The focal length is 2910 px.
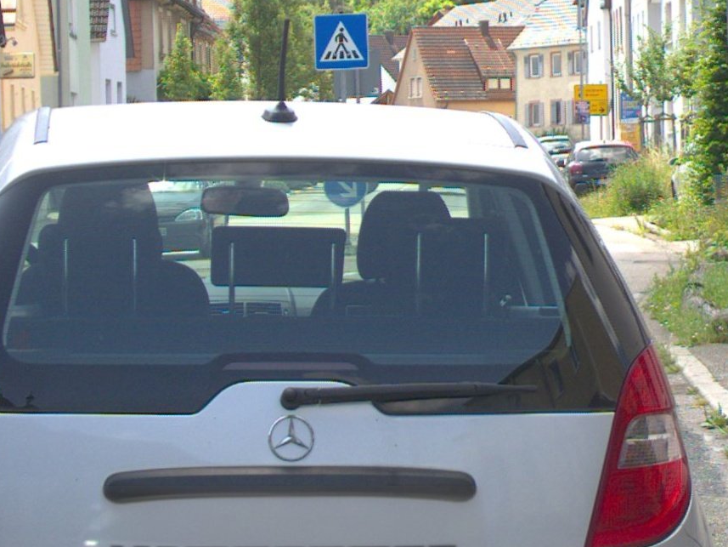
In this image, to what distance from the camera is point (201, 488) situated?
5358 millimetres

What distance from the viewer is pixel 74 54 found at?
66.1 m

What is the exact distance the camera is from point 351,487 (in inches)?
212

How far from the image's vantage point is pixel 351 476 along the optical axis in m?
5.39

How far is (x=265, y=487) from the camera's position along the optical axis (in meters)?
5.38

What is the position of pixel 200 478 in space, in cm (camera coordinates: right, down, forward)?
(-30, 37, 537)

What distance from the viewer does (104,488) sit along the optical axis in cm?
525

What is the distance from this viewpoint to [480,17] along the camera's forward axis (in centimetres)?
3901

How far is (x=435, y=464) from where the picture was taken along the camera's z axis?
5430 mm

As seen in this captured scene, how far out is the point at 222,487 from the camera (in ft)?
17.6
